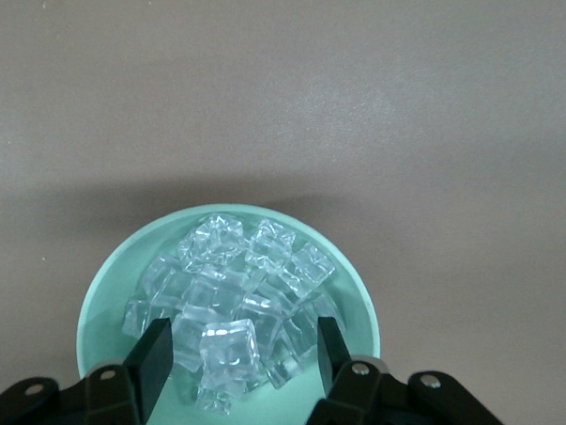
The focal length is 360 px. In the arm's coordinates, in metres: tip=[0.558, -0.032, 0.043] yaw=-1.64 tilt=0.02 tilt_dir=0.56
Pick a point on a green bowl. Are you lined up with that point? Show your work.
Green bowl: at (101, 342)
Spot straight below the gripper: (246, 313)
Offset right in the image ~ -0.068 m
Offset up in the image ~ -0.007 m
Image right, in the arm's axes = (cos(yaw), sin(yaw)) = (cos(-1.64), sin(-1.64)) = (-0.069, -0.998)
Image up, in the arm's axes = (-sin(yaw), cos(yaw)) = (0.998, -0.069)
Move = offset right * image right + offset up * image up = -0.068 * (-0.069, -0.998) + (-0.007) * (0.998, -0.069) = (-0.002, 0.068) m
New position = tip + move = (0.558, -0.032) + (-0.002, 0.068) = (0.556, 0.036) m
Length of the move = sqrt((-0.002)**2 + 0.068**2) = 0.068 m
Lined up (within 0.02 m)? 0.068 >= 0.02, so no
